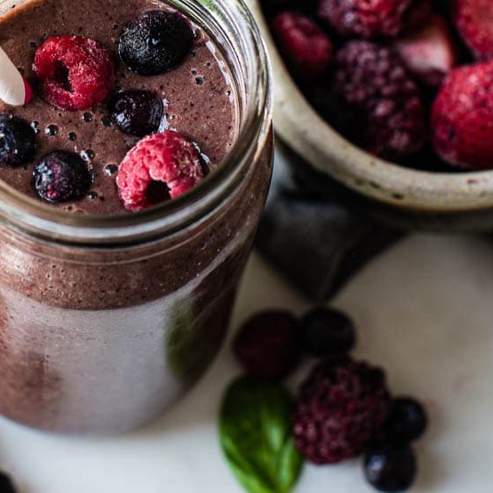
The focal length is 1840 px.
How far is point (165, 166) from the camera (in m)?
0.42
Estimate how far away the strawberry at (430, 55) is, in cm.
52.9
